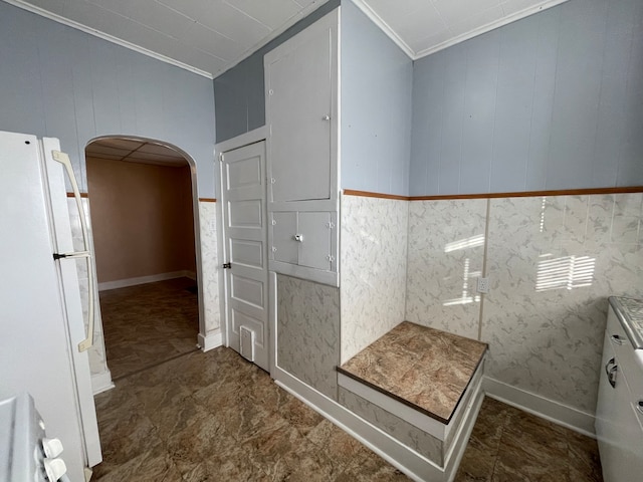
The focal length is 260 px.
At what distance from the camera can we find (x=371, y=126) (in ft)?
5.98

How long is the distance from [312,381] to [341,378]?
298 millimetres

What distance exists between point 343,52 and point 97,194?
5.34m

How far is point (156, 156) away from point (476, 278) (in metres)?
5.25

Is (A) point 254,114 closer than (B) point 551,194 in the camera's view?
No

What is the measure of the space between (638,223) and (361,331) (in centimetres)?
173

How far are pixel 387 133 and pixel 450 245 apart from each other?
102 cm

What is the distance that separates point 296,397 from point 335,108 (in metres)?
2.10

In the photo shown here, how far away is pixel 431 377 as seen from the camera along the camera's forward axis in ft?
5.34

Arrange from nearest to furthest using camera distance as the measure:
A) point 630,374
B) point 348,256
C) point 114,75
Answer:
1. point 630,374
2. point 348,256
3. point 114,75

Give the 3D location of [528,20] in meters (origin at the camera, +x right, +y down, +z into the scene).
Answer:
(1.36, -1.44, 1.71)

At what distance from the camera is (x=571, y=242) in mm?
1658

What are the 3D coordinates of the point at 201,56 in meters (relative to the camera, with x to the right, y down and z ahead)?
(-1.05, -1.61, 2.27)

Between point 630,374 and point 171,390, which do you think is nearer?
point 630,374

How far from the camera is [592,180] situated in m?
1.58

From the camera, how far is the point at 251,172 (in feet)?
7.41

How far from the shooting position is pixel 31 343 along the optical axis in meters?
1.09

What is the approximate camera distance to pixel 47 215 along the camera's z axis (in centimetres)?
117

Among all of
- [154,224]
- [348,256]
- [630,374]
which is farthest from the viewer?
[154,224]

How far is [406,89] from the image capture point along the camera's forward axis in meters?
2.17

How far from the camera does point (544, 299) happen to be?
176 centimetres

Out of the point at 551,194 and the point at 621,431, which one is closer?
the point at 621,431

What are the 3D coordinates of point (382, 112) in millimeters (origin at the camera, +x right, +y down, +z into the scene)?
(447, -942, 1914)
